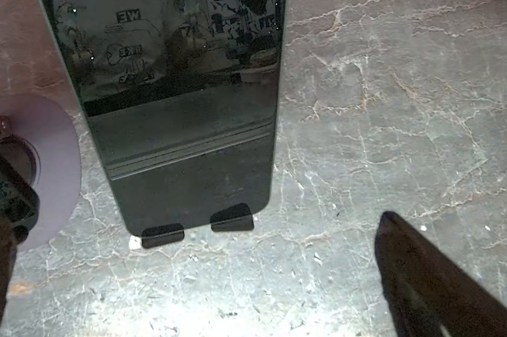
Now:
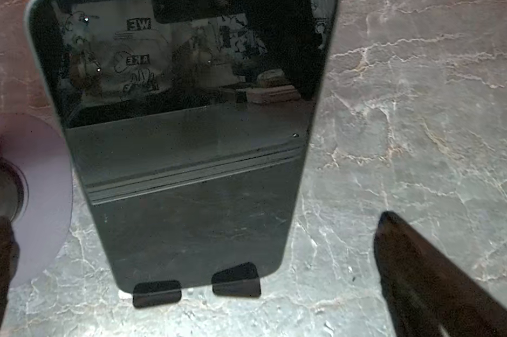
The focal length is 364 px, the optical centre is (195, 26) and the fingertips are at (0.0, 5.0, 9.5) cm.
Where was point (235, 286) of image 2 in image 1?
[232, 223]
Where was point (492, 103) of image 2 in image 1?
[454, 50]
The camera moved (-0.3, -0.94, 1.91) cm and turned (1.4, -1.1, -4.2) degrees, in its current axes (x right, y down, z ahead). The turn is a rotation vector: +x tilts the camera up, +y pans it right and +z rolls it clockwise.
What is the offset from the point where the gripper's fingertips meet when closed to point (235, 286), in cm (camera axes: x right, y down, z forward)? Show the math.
In image 1: (232, 223)
Lens distortion: small
With the camera's turn undone = (232, 223) rotated by (-1.4, 1.1, 4.2) degrees = (225, 238)
Shift in y = 238 - 286 = -48 px
Pixels from centre = 238 - 26 = 212 px
Depth = (focal length · move down - pixels from centre · move ahead) / shift = (364 · (-0.94) - 212 · 1.91) / (-48) = (-342.16 - 404.92) / (-48) = -747.08 / (-48) = 15.6 cm
Right of the camera ≈ 1.8 cm
Down from the camera ≈ 10.5 cm
Offset = (right, down, depth) - fingertips = (1.8, 10.5, 15.6) - (0.0, 5.0, 9.5) = (1.8, 5.5, 6.1) cm
Between the fingers? no
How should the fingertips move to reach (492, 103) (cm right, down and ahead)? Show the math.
In image 1: (454, 50)
Lens distortion: small
With the camera's turn undone = (454, 50) rotated by (-1.4, 1.1, 4.2) degrees = (463, 79)
Shift in x = 463 - 492 = -29 px
Pixels from centre = 463 - 195 = 268 px
Depth = (focal length · move right - pixels from centre · move ahead) / shift = (364 · (-0.3) - 268 · 1.91) / (-29) = (-109.2 - 511.88) / (-29) = -621.08 / (-29) = 21.4 cm
Right of the camera ≈ 17.5 cm
Down from the camera ≈ 4.2 cm
Offset = (right, down, depth) - fingertips = (17.5, 4.2, 21.4) - (0.0, 5.0, 9.5) = (17.5, -0.8, 11.9) cm
Between the fingers? no
